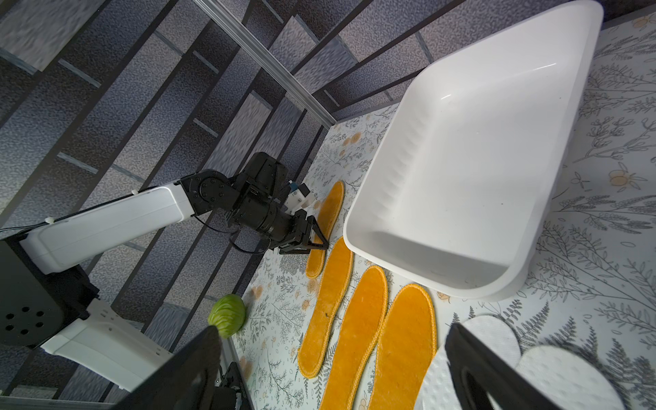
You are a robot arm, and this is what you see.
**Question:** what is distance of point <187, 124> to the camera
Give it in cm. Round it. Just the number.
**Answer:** 65

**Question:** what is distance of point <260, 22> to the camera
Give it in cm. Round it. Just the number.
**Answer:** 64

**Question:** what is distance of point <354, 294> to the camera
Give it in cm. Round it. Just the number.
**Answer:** 38

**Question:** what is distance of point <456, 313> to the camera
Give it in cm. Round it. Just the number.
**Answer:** 27

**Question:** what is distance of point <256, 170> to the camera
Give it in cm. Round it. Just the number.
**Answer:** 41

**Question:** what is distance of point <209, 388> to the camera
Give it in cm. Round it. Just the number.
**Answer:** 9

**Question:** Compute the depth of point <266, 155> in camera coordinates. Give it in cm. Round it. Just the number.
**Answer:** 42

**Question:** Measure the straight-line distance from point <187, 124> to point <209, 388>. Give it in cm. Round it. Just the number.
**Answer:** 72

